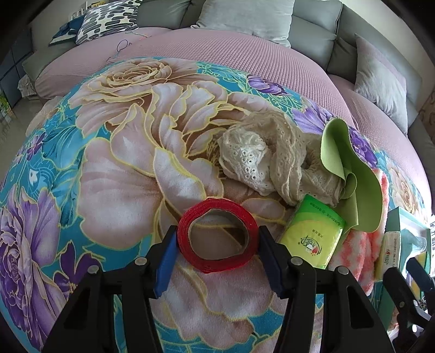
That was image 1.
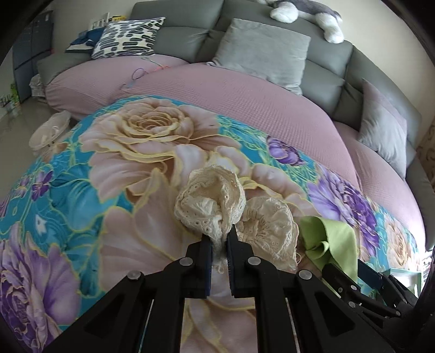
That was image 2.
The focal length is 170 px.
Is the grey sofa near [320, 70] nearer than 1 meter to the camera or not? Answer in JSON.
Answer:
{"answer": true}
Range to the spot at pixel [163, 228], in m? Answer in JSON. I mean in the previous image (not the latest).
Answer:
{"answer_m": 0.121}
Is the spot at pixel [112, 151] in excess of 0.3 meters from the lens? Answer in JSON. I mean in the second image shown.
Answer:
{"answer": false}
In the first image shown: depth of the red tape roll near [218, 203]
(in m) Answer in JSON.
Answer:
{"answer_m": 0.117}
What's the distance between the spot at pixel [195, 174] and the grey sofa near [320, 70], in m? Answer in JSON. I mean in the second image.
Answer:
{"answer_m": 0.891}
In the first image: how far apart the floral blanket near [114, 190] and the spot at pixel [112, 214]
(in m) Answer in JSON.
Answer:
{"answer_m": 0.021}
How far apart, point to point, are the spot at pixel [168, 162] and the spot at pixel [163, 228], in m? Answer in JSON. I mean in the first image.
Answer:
{"answer_m": 0.057}
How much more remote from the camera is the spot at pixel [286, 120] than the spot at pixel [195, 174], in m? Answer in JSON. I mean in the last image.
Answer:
{"answer_m": 0.218}
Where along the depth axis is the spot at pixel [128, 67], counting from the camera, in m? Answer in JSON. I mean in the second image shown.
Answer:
{"answer_m": 0.462}
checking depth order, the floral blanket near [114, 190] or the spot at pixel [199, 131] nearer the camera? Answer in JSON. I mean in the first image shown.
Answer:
{"answer": "floral blanket near [114, 190]"}
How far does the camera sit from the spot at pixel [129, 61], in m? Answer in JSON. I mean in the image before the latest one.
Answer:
{"answer_m": 0.237}
